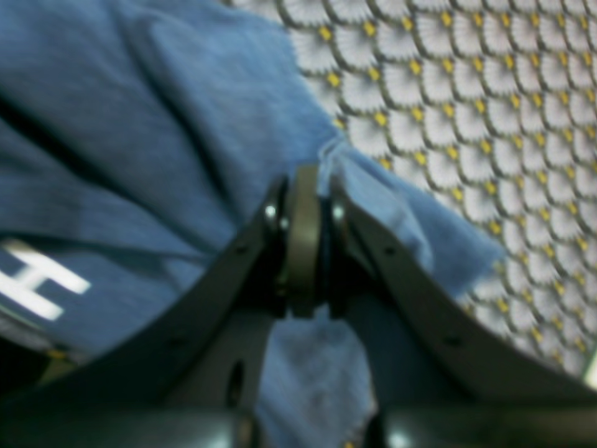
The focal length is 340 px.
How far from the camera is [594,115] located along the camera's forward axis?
257mm

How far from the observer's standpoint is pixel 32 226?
0.161 meters

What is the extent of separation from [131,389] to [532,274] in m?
0.284

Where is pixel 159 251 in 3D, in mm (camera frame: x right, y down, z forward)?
(-69, 14, 175)

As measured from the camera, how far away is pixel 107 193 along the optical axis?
170 millimetres

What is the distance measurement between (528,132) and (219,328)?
0.888 feet

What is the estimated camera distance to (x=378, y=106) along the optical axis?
20.8 cm

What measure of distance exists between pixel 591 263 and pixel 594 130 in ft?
0.352

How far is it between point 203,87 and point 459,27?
175 mm

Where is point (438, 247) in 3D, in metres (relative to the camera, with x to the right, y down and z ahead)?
(0.075, 0.013, 0.179)

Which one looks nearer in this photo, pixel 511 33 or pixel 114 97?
pixel 114 97

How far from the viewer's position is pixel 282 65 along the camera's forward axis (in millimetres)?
183

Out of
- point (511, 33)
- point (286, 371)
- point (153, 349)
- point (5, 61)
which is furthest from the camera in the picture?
point (511, 33)

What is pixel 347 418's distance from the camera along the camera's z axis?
0.692ft

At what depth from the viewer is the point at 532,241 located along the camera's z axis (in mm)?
248

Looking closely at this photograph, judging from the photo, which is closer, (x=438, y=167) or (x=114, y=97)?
(x=114, y=97)

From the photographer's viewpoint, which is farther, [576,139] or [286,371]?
[576,139]

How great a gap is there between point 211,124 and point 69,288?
4.06 inches

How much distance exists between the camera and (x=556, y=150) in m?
0.249

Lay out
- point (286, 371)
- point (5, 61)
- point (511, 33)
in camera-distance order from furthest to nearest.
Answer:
1. point (511, 33)
2. point (286, 371)
3. point (5, 61)

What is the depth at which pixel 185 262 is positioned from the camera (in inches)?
7.00

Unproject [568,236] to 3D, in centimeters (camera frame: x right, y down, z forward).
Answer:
(21.4, 1.0, 25.6)
